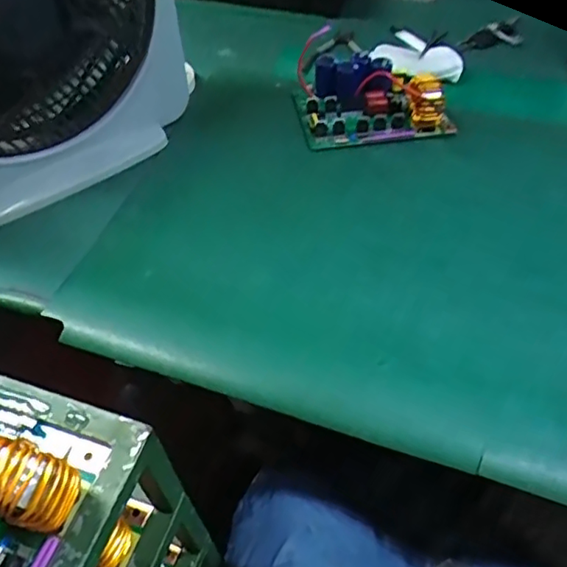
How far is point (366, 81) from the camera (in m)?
0.689
